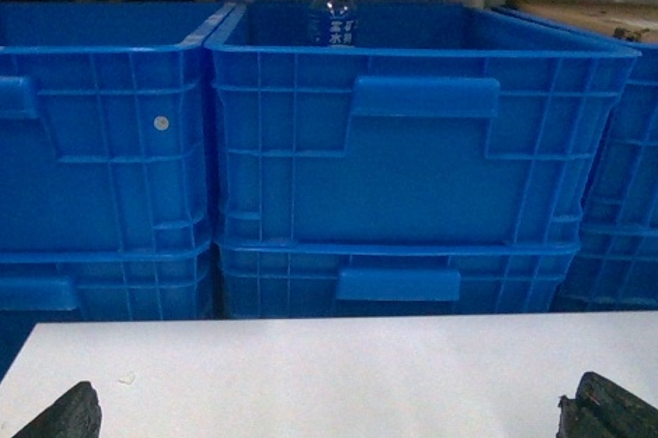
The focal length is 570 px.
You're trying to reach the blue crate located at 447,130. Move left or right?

right

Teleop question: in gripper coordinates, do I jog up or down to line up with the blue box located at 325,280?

down

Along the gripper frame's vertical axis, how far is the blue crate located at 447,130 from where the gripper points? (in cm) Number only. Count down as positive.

5.2

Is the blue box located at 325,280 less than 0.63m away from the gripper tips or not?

Yep

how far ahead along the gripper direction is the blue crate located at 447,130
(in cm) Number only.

35.1

